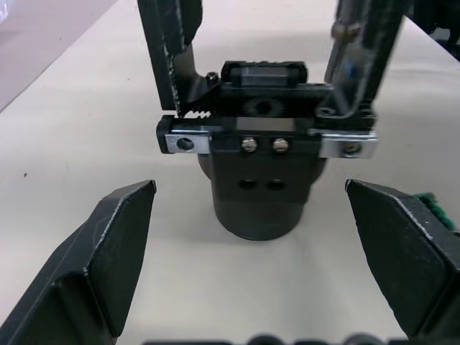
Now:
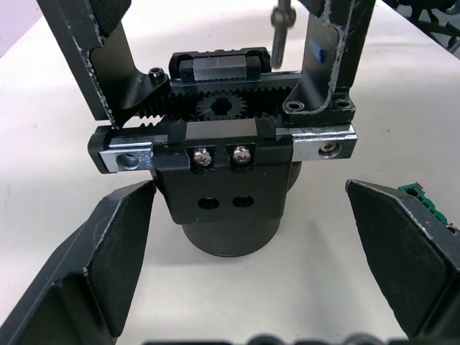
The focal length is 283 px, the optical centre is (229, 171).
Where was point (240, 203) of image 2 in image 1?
[273, 187]
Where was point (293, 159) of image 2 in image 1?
[321, 155]
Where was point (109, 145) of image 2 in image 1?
[172, 130]
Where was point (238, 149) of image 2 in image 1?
[278, 140]
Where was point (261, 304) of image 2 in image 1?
[279, 283]
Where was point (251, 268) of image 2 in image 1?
[271, 252]
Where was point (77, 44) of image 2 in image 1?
[166, 49]
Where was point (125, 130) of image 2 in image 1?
[185, 120]
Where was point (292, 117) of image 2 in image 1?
[323, 120]
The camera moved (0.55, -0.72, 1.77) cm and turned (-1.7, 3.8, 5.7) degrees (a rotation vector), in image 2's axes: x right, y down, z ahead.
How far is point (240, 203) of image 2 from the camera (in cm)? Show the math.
In image 1: (273, 187)
Lens distortion: small
Corrected for the turn = (273, 187) rotated by (1.7, -3.8, -5.7) degrees = (255, 175)
Parallax in y = 175 - 203 = -28 px
Pixels from centre = 175 - 171 = 4 px
Depth = (focal length * move down - pixels from centre * move ahead) / parallax = (283 * (-0.72) - 4 * 1.77) / (-28) = (-203.76 - 7.08) / (-28) = -210.84 / (-28) = 7.5 cm
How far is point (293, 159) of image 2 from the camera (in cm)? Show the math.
In image 1: (321, 155)
Lens distortion: small
Corrected for the turn = (321, 155) rotated by (1.7, -3.8, -5.7) degrees = (298, 139)
Parallax in y = 139 - 159 = -20 px
Pixels from centre = 139 - 171 = -32 px
Depth = (focal length * move down - pixels from centre * move ahead) / parallax = (283 * (-0.72) - (-32) * 1.77) / (-20) = (-203.76 - (-56.64)) / (-20) = -147.12 / (-20) = 7.4 cm
